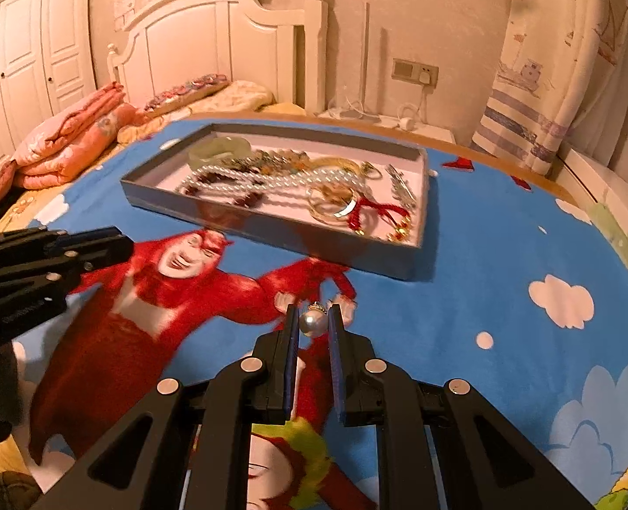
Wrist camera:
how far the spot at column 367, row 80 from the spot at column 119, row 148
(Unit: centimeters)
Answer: Roughly 106.7 cm.
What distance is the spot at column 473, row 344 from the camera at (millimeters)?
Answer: Roughly 141 mm.
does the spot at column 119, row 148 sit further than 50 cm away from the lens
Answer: Yep.
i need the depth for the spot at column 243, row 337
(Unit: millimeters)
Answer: Roughly 150 mm.
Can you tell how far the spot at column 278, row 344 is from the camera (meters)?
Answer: Roughly 0.089 m.
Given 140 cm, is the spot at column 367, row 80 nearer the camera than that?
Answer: Yep.
